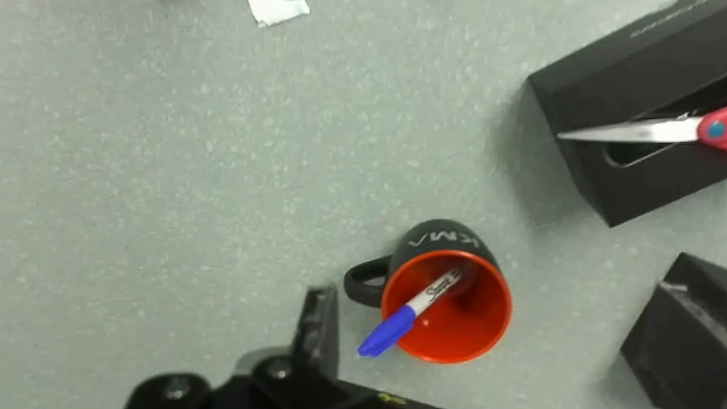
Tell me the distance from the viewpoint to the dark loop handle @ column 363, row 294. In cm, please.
42.0

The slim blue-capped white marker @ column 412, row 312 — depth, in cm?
39.8

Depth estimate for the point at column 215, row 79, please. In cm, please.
45.2

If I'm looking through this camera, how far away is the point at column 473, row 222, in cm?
47.0

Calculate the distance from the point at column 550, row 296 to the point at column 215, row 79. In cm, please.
31.8

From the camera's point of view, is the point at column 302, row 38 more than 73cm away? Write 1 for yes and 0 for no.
0

